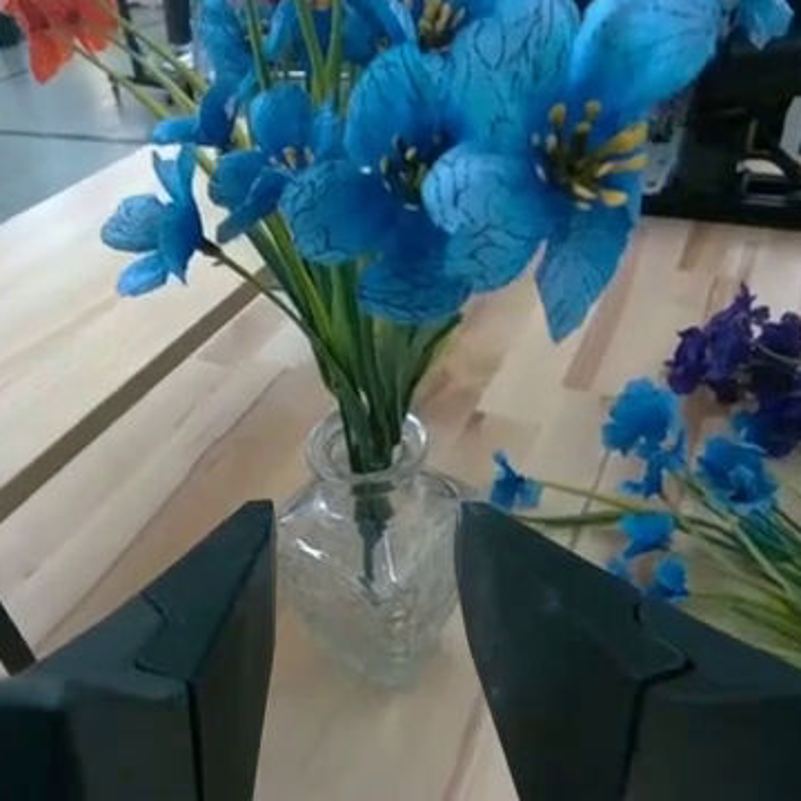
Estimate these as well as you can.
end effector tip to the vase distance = 154 mm
